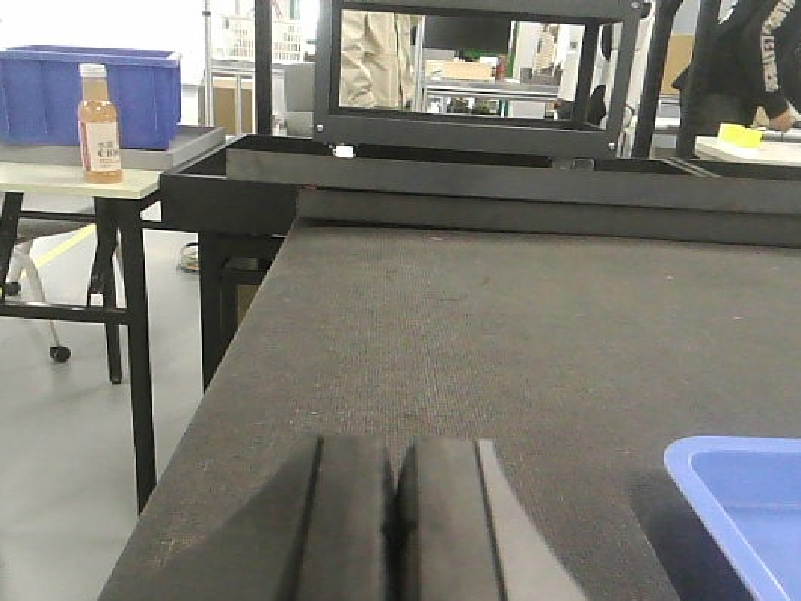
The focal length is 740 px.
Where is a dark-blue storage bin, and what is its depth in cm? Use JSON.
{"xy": [33, 89], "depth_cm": 147.6}
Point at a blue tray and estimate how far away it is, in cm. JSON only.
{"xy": [788, 509], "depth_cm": 39.8}
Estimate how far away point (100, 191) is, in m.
1.342
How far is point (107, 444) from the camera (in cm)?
215.8
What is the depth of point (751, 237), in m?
0.972
